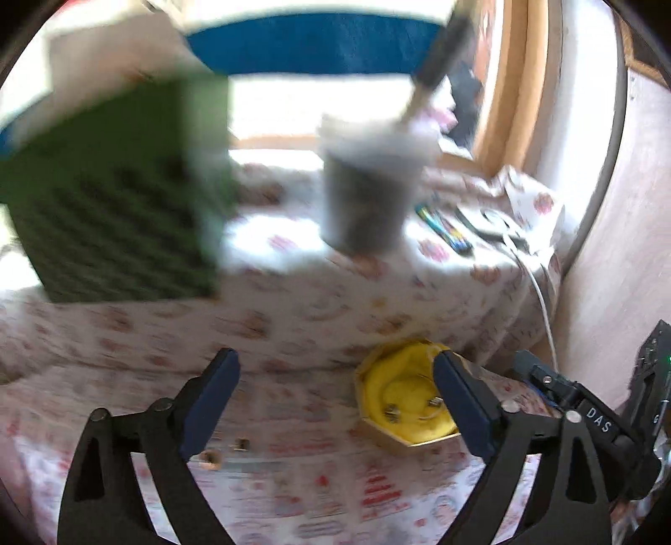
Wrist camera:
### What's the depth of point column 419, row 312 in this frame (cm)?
23.9 centimetres.

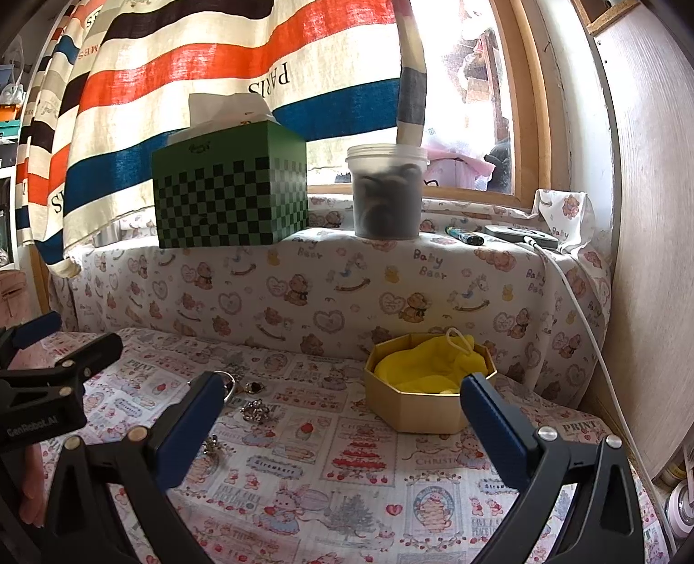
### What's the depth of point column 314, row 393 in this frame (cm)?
26.7 centimetres.

